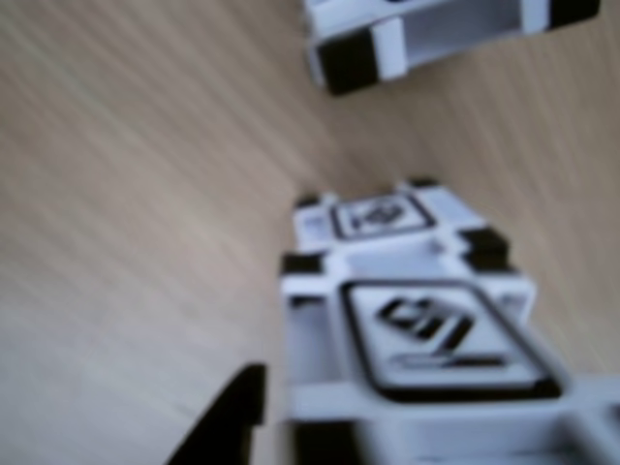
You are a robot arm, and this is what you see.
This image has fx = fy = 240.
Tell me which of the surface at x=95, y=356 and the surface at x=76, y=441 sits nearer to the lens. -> the surface at x=95, y=356
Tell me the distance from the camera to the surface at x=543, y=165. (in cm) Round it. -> approx. 12 centimetres
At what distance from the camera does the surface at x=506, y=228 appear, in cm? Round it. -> approx. 14 centimetres
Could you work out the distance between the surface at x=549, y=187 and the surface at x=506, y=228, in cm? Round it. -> approx. 3 centimetres
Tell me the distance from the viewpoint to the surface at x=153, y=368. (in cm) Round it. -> approx. 13 centimetres
